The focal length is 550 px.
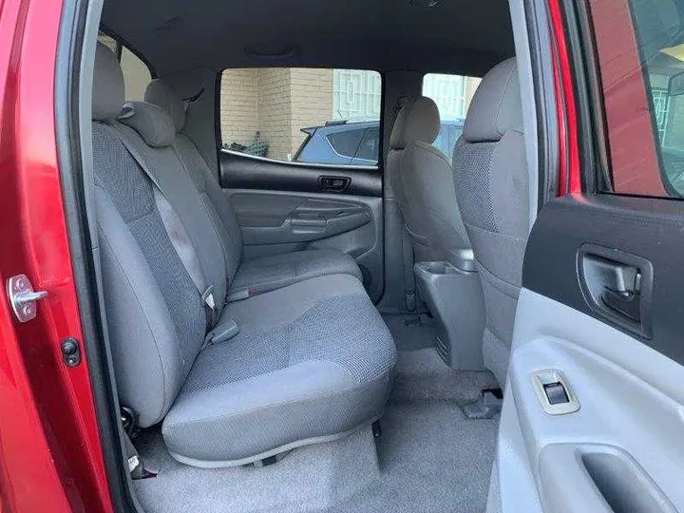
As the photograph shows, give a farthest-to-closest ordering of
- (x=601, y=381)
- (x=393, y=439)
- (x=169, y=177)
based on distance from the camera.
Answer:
(x=169, y=177), (x=393, y=439), (x=601, y=381)

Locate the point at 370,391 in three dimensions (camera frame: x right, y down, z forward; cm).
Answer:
(7, 31, 125)

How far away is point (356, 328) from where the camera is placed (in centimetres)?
148

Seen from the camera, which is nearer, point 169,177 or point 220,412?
point 220,412

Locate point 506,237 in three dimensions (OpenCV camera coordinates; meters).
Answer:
(0.35, -0.04, 1.16)

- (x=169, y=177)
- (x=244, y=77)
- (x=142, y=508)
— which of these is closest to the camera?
(x=142, y=508)

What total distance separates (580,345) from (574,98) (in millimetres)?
402

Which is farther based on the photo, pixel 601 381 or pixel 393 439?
pixel 393 439

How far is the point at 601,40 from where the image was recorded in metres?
0.85

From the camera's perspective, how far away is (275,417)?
1.17m

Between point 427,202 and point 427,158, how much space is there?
0.17 meters

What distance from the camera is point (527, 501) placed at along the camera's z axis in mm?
779

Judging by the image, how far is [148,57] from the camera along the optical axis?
237 cm

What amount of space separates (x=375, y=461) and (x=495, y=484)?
472 millimetres

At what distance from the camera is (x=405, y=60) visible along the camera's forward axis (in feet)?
8.30

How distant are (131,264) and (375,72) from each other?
190 cm

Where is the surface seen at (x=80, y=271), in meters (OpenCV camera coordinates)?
(-0.44, 0.02, 0.93)

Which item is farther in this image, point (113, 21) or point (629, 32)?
point (113, 21)

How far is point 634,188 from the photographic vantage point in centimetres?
82

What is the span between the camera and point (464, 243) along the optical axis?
6.25ft

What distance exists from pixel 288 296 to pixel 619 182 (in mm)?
1272

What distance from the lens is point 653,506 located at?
61cm

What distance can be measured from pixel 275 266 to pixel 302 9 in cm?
103
